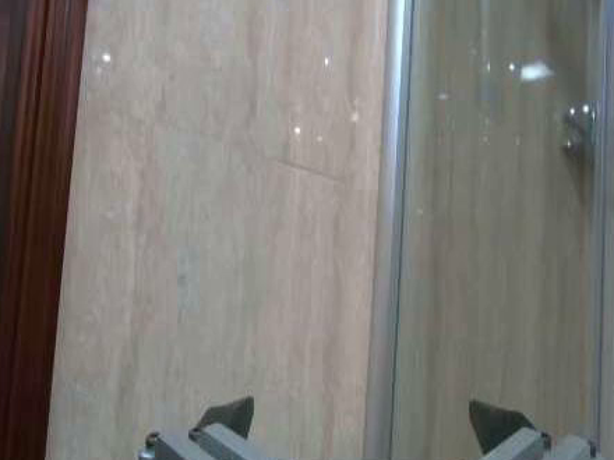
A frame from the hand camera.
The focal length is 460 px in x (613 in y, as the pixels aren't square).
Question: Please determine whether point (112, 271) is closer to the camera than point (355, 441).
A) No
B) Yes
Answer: B

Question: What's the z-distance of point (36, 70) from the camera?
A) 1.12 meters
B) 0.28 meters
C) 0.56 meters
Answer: C

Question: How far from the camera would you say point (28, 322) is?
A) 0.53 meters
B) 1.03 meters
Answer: A

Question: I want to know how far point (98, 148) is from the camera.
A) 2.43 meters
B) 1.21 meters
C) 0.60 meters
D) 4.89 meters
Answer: C

